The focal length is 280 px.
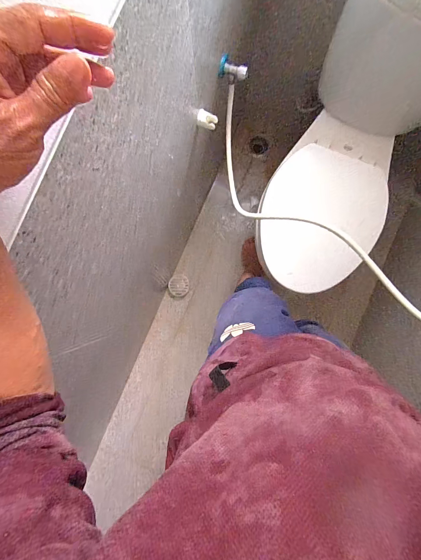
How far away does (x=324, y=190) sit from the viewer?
77.8cm

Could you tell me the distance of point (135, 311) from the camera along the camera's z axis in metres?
1.105

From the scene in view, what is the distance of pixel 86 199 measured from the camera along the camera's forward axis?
1.228 ft

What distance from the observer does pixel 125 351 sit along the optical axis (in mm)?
1107

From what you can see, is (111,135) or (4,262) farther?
(111,135)

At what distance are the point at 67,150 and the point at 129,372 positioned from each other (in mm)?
963

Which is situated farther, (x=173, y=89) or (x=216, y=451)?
(x=173, y=89)

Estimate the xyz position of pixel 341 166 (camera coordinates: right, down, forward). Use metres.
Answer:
(0.351, -0.304, 0.759)

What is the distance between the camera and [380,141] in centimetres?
77.8

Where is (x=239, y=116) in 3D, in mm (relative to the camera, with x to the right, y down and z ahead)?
(107, -608, 1056)

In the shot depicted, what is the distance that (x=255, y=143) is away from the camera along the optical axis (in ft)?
3.596

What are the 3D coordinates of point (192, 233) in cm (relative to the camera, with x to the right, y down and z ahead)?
(-7.3, -18.7, 113.8)

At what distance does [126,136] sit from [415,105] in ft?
2.337

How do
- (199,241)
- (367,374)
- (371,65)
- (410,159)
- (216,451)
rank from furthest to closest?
(199,241) → (410,159) → (371,65) → (367,374) → (216,451)

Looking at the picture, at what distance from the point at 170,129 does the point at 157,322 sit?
0.752 meters

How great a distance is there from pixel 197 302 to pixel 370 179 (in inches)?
28.09

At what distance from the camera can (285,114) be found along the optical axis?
101.5cm

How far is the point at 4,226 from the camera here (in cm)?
26.9

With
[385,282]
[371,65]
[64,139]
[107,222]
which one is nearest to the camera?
[64,139]

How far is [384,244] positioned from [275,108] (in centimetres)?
60.4

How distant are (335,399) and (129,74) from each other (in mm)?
433

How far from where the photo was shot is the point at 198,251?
1148mm

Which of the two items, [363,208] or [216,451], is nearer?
[216,451]
